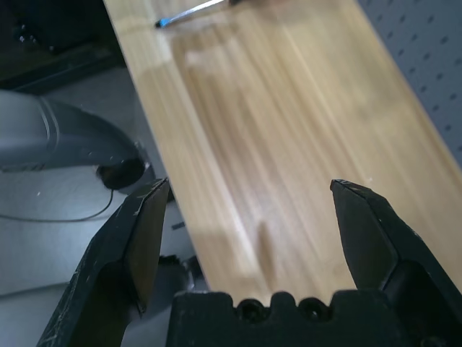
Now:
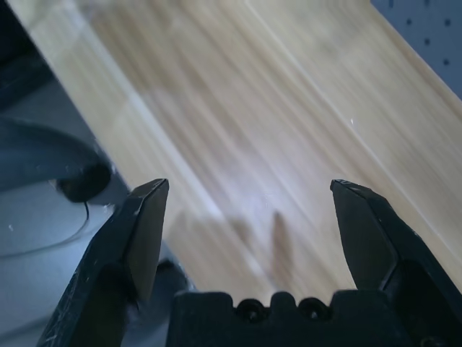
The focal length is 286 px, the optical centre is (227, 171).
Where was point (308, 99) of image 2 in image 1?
[337, 151]
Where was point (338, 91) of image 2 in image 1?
[364, 150]
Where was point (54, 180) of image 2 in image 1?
[97, 165]
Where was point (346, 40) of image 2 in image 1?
[380, 109]
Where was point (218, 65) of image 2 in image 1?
[267, 106]
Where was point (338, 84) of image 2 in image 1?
[365, 144]
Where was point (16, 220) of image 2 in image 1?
[44, 190]
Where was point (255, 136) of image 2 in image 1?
[285, 172]
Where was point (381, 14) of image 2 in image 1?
[415, 93]
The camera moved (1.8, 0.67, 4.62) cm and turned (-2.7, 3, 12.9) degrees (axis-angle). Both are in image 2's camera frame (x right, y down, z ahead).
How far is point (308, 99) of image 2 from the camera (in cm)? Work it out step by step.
Match in image 1: (337, 151)
Lens distortion: small
Corrected for the turn = (337, 151) rotated by (2.7, -3, -12.9) degrees = (312, 116)
Disparity in y = 116 - 99 = 17 px
Pixels from centre = 116 - 171 = -55 px
Depth = (focal length * move down - pixels from centre * move ahead) / disparity = (286 * 0.67 - (-55) * 4.62) / 17 = (191.62 - (-254.1)) / 17 = 445.72 / 17 = 26.2 cm
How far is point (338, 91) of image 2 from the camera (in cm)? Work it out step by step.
Match in image 1: (364, 150)
Lens distortion: small
Corrected for the turn = (364, 150) rotated by (2.7, -3, -12.9) degrees = (338, 109)
Disparity in y = 109 - 91 = 18 px
Pixels from centre = 109 - 171 = -62 px
Depth = (focal length * move down - pixels from centre * move ahead) / disparity = (286 * 0.67 - (-62) * 4.62) / 18 = (191.62 - (-286.44)) / 18 = 478.06 / 18 = 26.6 cm
